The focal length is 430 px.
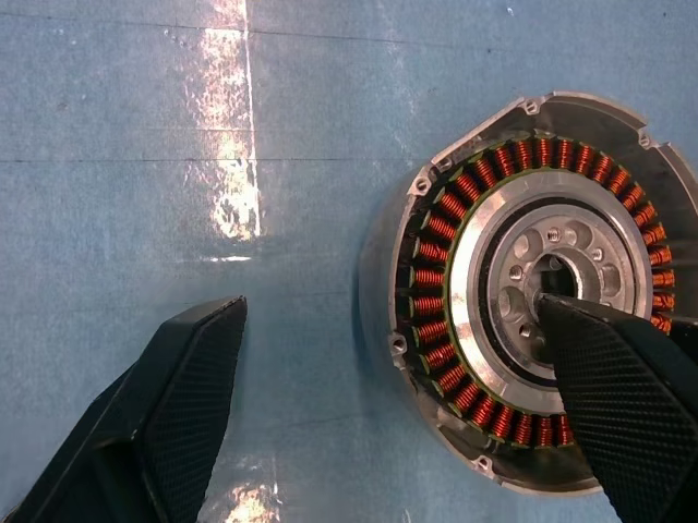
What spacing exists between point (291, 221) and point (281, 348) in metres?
0.036

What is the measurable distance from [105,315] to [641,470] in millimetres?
118

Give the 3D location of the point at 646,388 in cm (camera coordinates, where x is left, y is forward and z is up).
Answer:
(-4.6, 6.6, -2.0)

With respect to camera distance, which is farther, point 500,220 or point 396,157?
point 396,157

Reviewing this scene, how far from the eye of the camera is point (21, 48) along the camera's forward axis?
0.352 feet

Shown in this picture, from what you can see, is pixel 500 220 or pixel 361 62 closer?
pixel 500 220

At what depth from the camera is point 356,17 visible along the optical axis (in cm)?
13.3

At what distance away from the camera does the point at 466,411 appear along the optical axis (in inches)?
4.06

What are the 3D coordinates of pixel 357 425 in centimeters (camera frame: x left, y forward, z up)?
(-0.3, 12.6, -4.9)

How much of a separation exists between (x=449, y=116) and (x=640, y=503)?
114 mm

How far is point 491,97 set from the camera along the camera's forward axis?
0.479 ft

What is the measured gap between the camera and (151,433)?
59 mm

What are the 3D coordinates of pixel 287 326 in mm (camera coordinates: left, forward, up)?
(16, 121, -19)

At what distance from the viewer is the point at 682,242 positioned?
0.381 feet

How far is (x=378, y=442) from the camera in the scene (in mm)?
128

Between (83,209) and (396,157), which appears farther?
(396,157)

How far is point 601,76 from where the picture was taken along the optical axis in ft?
0.527

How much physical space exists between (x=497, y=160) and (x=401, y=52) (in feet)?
0.181

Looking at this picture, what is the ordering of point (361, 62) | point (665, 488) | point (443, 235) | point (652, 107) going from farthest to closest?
point (652, 107) → point (361, 62) → point (443, 235) → point (665, 488)

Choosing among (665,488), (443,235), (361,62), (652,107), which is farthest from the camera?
(652,107)

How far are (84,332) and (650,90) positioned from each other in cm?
21.3

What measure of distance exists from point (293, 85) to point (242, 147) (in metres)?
0.025

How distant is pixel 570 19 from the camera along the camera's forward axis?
15.7 centimetres
